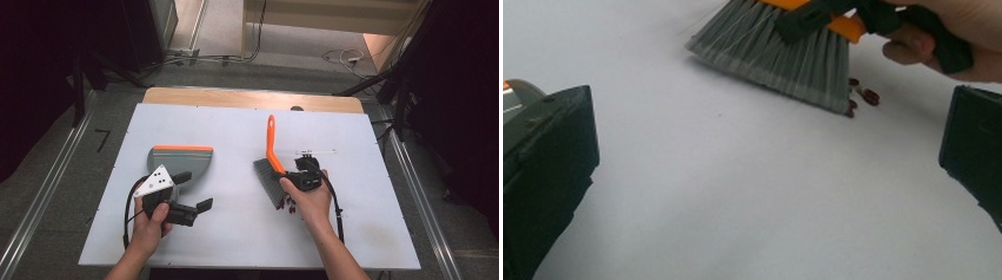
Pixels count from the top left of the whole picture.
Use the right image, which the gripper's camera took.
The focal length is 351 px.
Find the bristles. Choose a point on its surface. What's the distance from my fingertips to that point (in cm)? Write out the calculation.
Where the fingertips would meet: pixel (762, 97), depth ≈ 11.2 cm
Bristles: pixel (769, 52), depth ≈ 28.6 cm
Ahead = object depth - fingertip depth = 28.6 - 11.2 = 17.4 cm
Right of the fingertips ≈ 2.1 cm
Down from the fingertips ≈ -3.4 cm
Total distance = sqrt(ahead^2 + right^2 + down^2) = sqrt(17.4^2 + 2.1^2 + (-3.4)^2) = 17.9 cm
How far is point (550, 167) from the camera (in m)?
0.068
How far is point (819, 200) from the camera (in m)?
0.223
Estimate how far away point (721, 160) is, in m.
0.230
